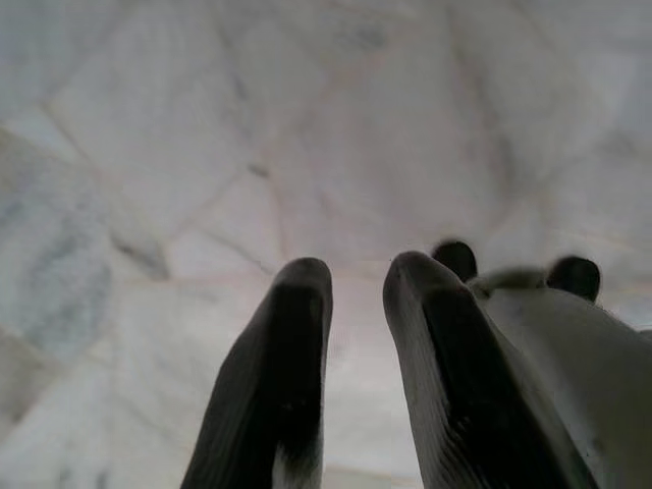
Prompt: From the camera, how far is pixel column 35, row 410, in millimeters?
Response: It's roughly 793 mm from the lens.

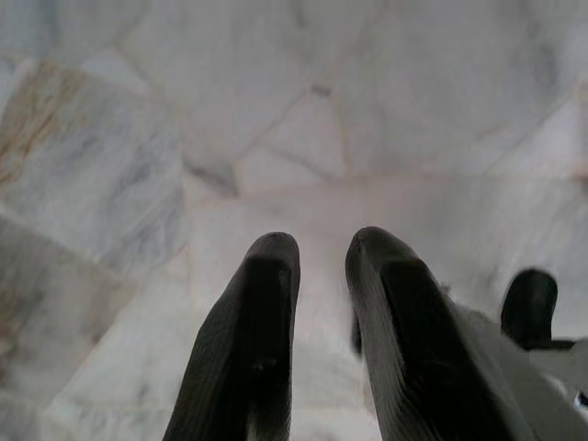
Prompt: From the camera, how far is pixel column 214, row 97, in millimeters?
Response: It's roughly 684 mm from the lens.

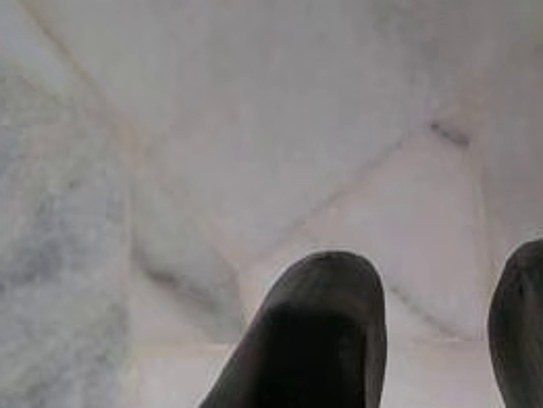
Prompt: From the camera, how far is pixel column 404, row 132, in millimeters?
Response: It's roughly 658 mm from the lens.

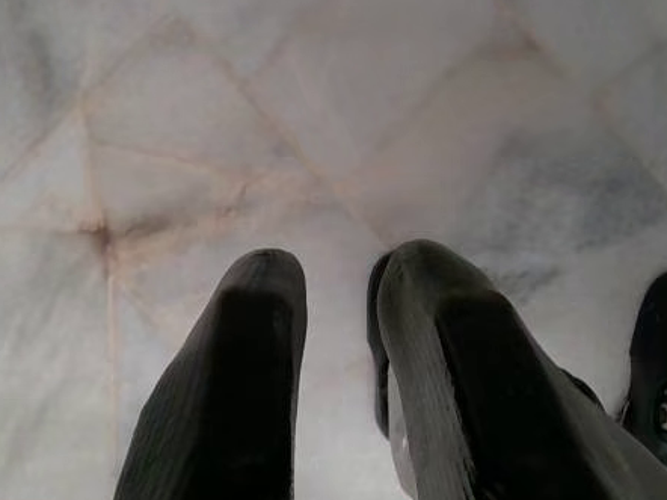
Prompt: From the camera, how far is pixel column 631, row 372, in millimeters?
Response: It's roughly 666 mm from the lens.

